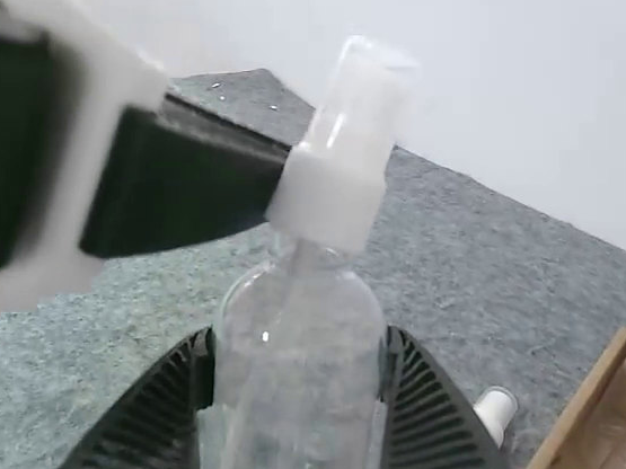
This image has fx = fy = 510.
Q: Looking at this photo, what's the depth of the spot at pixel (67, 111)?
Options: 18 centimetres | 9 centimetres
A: 9 centimetres
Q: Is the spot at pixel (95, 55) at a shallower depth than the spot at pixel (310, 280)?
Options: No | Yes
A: Yes
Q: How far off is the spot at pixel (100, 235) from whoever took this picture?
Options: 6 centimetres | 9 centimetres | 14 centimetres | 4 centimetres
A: 9 centimetres
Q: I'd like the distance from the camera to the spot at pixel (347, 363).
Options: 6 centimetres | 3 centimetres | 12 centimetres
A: 12 centimetres
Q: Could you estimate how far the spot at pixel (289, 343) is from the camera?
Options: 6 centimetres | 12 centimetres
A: 12 centimetres
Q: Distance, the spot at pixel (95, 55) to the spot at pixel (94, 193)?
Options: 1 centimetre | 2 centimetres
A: 2 centimetres
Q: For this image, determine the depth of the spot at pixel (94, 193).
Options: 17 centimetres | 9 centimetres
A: 9 centimetres
